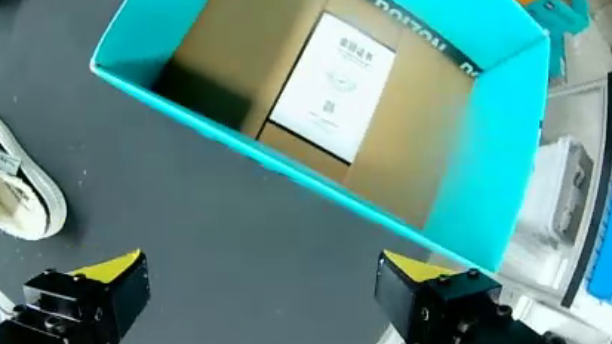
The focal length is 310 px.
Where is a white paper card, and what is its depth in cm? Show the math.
Location: (328, 101)
Endpoints: (294, 65), (375, 106)
Apparent size = sqrt((375 - 294)^2 + (106 - 65)^2) = 91 px
Real size ≈ 11.4 cm
Distance = focal length * real size / apparent size = 310 * 11.4 / 91 = 38.8 cm
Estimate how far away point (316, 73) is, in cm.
37.2
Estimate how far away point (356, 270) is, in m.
0.366
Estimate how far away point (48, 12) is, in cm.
34.9
